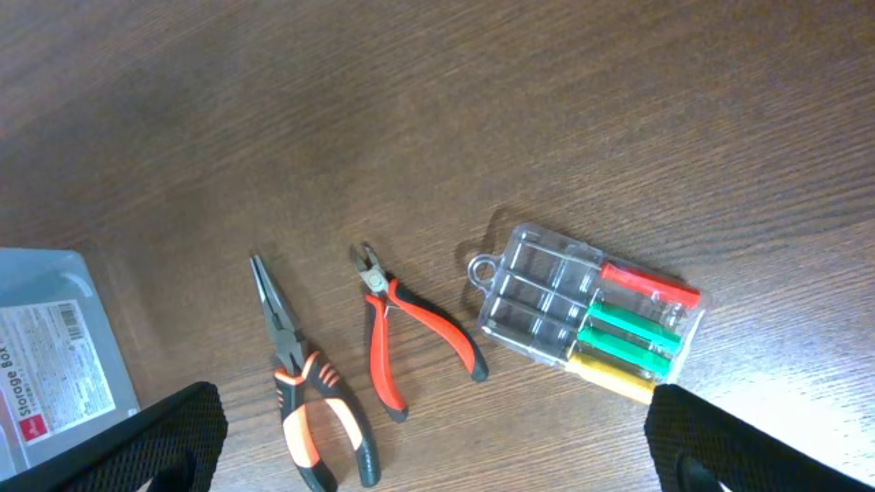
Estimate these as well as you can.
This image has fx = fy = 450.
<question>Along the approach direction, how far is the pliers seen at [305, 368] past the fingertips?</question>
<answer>About 6.0in</answer>
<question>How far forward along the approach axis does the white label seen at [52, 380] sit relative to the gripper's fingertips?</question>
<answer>About 5.2in</answer>
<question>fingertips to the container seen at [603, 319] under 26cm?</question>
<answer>Yes</answer>
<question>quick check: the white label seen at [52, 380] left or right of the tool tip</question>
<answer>Left</answer>
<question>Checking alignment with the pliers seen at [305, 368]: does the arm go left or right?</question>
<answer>Left</answer>
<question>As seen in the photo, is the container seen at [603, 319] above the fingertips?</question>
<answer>Yes</answer>
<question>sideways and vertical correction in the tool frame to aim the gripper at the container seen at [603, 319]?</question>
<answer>3.8in right, 2.9in down</answer>
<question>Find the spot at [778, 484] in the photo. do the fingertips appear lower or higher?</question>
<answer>Higher</answer>
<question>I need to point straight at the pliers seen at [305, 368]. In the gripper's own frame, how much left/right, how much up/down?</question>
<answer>3.3in left, 4.7in down</answer>
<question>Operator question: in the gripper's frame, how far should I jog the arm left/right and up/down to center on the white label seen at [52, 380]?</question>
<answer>9.0in left, 4.4in down</answer>
